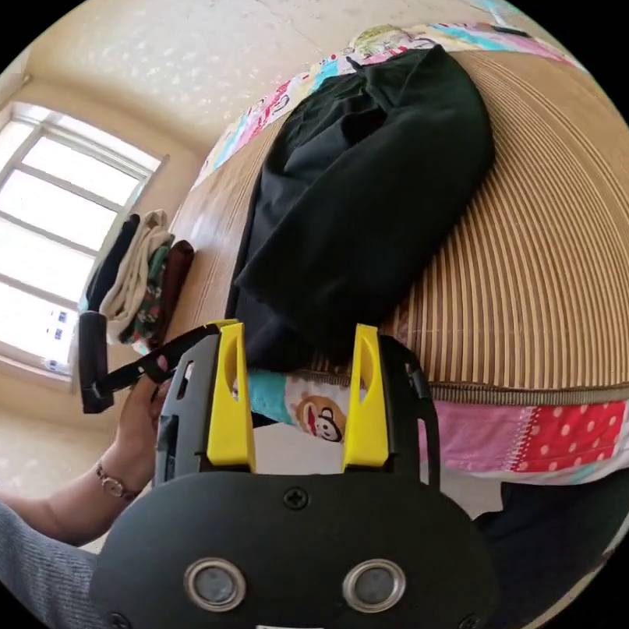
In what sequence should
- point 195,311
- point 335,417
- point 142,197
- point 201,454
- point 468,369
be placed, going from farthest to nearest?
point 142,197 → point 195,311 → point 335,417 → point 468,369 → point 201,454

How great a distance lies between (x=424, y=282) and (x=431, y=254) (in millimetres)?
24

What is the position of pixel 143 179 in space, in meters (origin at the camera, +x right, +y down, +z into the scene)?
(-1.280, -1.074, 1.169)

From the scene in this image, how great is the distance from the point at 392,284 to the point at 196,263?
1.590 feet

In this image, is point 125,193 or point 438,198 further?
point 125,193

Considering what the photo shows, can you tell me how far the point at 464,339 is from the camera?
131mm

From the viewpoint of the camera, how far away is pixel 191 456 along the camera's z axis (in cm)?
5.2

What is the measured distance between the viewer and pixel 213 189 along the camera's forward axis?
66.0 centimetres

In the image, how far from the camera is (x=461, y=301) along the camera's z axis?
0.460 ft

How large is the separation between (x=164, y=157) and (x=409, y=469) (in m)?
2.005

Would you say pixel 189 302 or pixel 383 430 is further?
pixel 189 302

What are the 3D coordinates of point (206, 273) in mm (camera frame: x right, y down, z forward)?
(-226, -89, 423)

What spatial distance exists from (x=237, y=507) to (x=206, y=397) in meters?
0.043

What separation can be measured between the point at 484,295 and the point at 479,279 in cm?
1.3

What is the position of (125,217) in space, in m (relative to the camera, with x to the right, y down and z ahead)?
(-1.279, -0.705, 1.064)

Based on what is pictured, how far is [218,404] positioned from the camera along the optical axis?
0.225 feet

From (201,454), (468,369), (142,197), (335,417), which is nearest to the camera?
(201,454)

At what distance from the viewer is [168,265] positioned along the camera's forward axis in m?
0.445

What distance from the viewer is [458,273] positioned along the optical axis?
14.7cm

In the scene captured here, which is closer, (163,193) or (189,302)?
(189,302)

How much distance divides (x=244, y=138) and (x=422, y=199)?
94.5cm

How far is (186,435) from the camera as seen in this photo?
0.058m

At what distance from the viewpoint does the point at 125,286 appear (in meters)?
0.360
